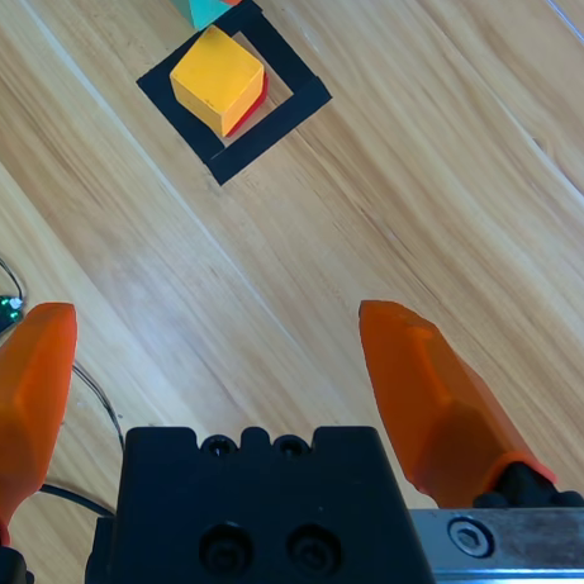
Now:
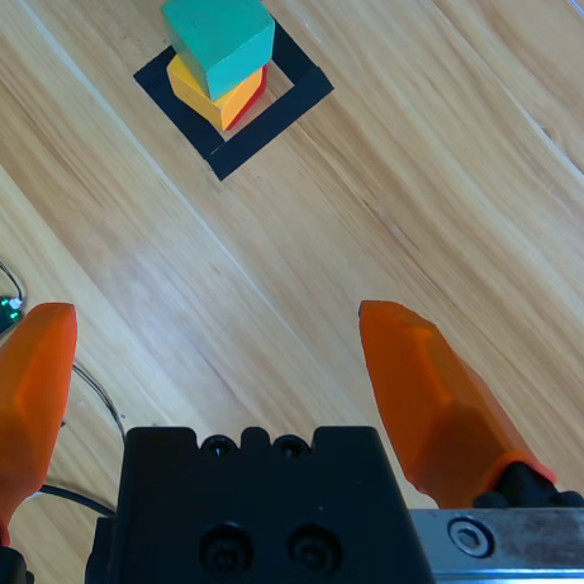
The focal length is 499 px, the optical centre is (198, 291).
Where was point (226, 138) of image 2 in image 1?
[226, 144]
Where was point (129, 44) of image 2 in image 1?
[133, 51]
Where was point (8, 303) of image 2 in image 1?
[8, 302]
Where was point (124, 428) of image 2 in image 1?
[122, 429]
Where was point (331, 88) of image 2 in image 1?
[329, 97]
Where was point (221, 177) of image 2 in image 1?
[220, 182]
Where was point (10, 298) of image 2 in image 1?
[11, 297]
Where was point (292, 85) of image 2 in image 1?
[291, 93]
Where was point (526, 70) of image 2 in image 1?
[518, 83]
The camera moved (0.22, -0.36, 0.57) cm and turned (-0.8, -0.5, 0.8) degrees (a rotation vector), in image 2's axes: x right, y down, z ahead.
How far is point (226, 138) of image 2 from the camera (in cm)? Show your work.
In image 1: (226, 144)
Lens distortion: small
With the camera's turn undone = (226, 144) rotated by (0.8, 0.5, -0.8) degrees = (228, 136)
Parallax in x = 228 - 226 = 2 px, too small to triangulate
Depth by eye ≈ 35.7 cm
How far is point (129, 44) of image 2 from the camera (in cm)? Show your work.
In image 1: (133, 51)
Lens distortion: small
With the camera's turn undone = (133, 51) rotated by (0.8, 0.5, -0.8) degrees = (134, 44)
Parallax in x = 134 - 129 = 5 px, too small to triangulate
Depth by eye ≈ 36.2 cm
